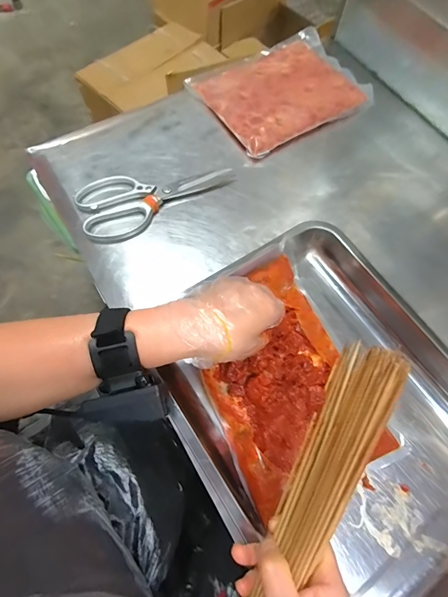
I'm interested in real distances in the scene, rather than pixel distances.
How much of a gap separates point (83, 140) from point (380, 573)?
686 mm

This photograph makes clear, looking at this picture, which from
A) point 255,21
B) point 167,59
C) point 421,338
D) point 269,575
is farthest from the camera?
point 255,21

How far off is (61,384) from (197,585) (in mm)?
302

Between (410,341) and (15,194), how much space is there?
143.7 cm

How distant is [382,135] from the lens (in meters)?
0.557

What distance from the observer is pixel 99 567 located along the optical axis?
0.205 m

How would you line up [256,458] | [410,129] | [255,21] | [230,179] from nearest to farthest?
[256,458] → [230,179] → [410,129] → [255,21]

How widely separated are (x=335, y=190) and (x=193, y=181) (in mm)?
213

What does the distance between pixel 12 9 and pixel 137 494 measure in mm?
2577

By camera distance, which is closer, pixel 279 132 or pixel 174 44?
pixel 279 132

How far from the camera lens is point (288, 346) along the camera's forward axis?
401 mm

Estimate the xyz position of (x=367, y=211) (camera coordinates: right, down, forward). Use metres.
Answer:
(0.211, -0.129, 0.499)

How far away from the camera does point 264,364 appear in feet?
1.195

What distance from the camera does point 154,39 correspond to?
4.226ft

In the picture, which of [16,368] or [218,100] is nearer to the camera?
[16,368]

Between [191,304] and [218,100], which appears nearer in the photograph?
[191,304]

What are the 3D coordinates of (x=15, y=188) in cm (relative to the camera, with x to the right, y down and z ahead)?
(-81.5, -42.8, 132.3)

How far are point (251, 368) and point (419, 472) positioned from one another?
0.703 ft

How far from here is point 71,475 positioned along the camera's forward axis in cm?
23.9

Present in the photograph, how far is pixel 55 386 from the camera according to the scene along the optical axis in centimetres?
27.0

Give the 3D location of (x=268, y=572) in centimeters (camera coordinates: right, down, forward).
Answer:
(3.1, 19.1, 23.6)

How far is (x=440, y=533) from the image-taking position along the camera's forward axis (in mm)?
348

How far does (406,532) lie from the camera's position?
0.349 meters
